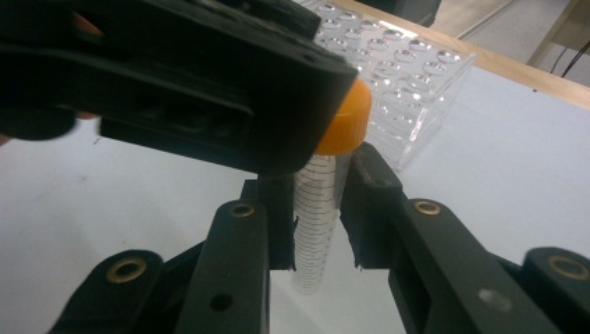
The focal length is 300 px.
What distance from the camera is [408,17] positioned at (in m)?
1.548

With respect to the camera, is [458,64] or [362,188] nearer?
[362,188]

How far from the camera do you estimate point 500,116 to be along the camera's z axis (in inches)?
11.77

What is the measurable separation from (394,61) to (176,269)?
0.683 ft

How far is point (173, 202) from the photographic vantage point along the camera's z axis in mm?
217

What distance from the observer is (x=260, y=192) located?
77 mm

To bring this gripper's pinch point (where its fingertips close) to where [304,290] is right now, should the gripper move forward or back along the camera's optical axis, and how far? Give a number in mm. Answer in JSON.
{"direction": "forward", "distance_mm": 60}

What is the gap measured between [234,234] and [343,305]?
13.6 cm

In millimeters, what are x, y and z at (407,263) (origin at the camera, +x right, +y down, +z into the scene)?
(27, 23, 72)

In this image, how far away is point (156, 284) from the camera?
56 millimetres

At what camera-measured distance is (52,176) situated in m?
0.227

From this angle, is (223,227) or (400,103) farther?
(400,103)

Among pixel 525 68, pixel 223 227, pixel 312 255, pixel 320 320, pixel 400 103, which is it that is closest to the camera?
pixel 223 227

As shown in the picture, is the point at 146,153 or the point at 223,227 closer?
the point at 223,227

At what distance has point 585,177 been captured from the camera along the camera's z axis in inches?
9.85

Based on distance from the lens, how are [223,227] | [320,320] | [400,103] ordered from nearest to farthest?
1. [223,227]
2. [320,320]
3. [400,103]

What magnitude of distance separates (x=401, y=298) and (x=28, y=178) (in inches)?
10.67

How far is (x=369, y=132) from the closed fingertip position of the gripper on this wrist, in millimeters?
150

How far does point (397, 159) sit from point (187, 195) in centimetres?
16.5

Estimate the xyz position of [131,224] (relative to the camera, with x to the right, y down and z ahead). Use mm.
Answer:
(-110, 39, 204)

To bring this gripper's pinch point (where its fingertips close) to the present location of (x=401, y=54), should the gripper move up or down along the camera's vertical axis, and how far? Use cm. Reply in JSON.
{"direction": "up", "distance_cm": 9.2}

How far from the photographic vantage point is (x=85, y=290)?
0.173ft

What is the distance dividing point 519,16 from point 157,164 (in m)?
2.850

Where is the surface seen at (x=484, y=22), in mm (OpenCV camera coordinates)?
(1327, -1004, 2092)

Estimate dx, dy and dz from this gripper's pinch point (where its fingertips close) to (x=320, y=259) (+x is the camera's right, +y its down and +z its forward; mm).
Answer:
(1, 29, 5)

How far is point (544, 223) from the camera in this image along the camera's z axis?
220 millimetres

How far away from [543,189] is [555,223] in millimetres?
31
